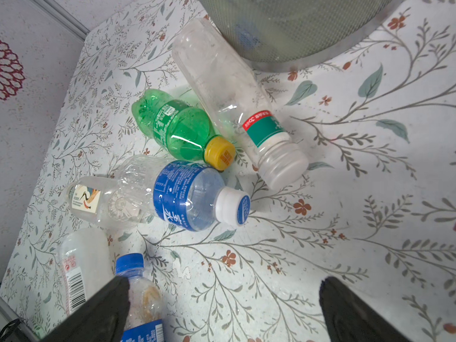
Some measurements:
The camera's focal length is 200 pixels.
(1) Please say which is closer to the gripper's fingertips: the white cap @ (233, 200) or the green bottle.
[A] the white cap
[B] the green bottle
Solution: A
(2) Hey, quick one: is the blue cap @ (129, 261) or the red label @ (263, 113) closer to the gripper's fingertips?
[A] the blue cap
[B] the red label
Solution: B
